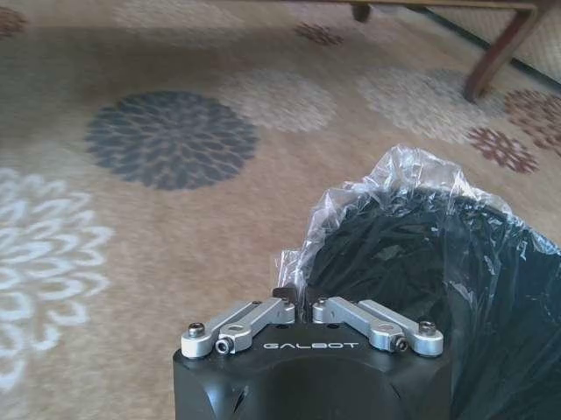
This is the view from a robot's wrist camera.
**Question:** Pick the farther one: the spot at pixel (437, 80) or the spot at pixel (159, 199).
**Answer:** spot at pixel (437, 80)

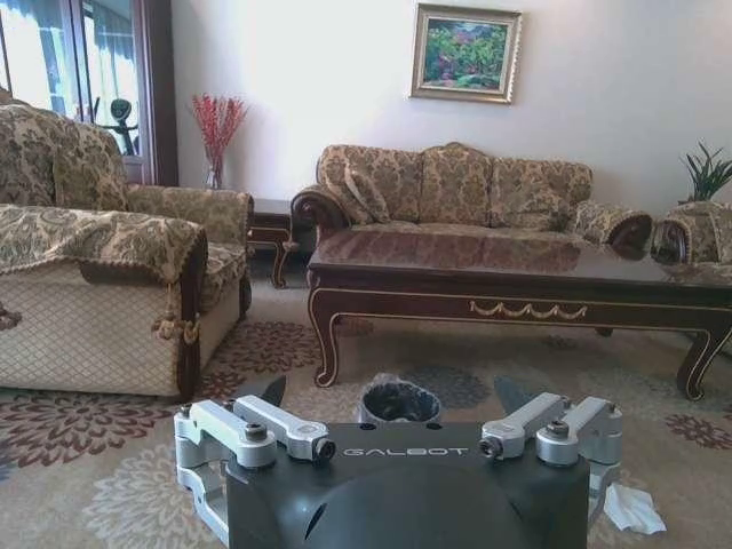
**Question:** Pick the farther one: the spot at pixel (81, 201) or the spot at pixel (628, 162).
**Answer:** spot at pixel (628, 162)

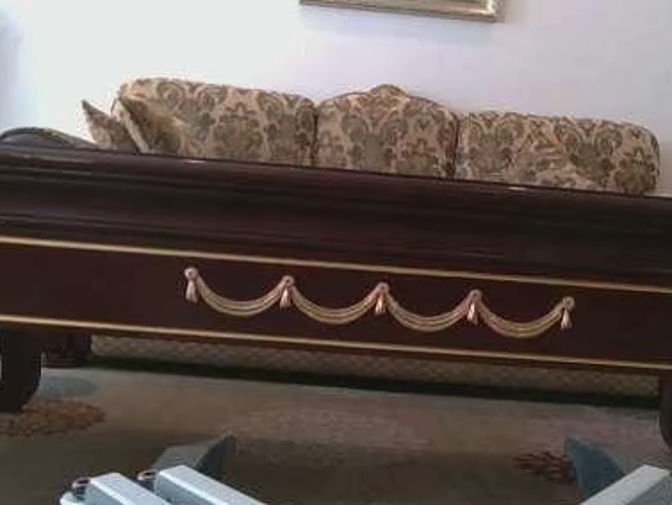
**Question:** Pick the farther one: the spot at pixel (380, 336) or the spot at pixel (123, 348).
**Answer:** spot at pixel (123, 348)

